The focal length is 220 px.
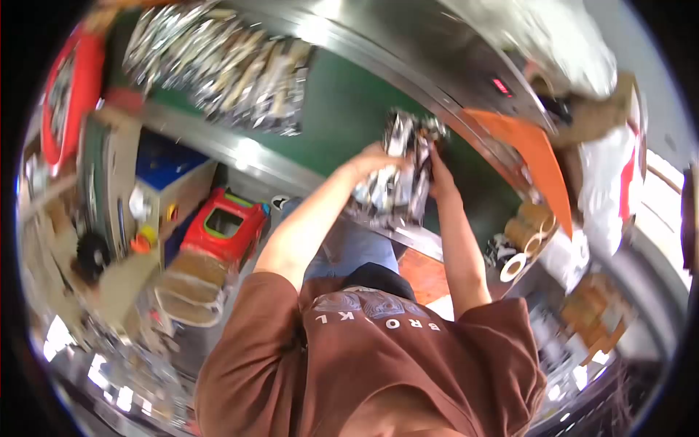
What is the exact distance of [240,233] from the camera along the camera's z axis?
3.262 ft

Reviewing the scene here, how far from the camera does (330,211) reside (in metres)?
0.38

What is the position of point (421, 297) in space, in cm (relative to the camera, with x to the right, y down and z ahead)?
(26.2, 32.1, 86.3)

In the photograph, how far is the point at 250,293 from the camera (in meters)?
0.23

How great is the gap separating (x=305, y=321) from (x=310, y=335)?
0.03 m

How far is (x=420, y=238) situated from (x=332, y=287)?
361 mm

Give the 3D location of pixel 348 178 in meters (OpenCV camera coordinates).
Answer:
(-0.018, -0.073, 0.392)

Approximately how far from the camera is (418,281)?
2.629 feet

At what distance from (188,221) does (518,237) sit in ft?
4.65

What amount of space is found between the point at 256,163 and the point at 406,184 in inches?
15.24

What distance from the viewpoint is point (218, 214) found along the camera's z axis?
1.27 meters

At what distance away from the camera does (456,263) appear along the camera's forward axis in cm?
39.9

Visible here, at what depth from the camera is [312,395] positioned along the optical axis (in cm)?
13.9

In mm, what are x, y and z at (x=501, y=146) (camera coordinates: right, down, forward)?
(448, -229, 571)

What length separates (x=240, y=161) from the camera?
52.3 cm

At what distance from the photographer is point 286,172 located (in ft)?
1.90
